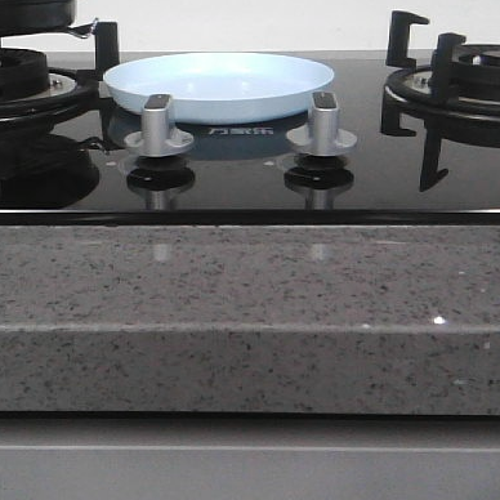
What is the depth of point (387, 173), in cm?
83.7
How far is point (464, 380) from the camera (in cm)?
24.1
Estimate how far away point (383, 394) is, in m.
0.244
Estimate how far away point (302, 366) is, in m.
0.239
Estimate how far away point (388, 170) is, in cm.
83.6
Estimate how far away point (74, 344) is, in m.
0.238
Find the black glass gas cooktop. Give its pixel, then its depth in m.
(329, 164), 0.362 m
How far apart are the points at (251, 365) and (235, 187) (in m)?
0.627
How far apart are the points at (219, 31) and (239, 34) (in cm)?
2.4
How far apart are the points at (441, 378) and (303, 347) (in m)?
0.054
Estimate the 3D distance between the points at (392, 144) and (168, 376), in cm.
65.0
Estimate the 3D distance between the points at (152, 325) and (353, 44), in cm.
62.8
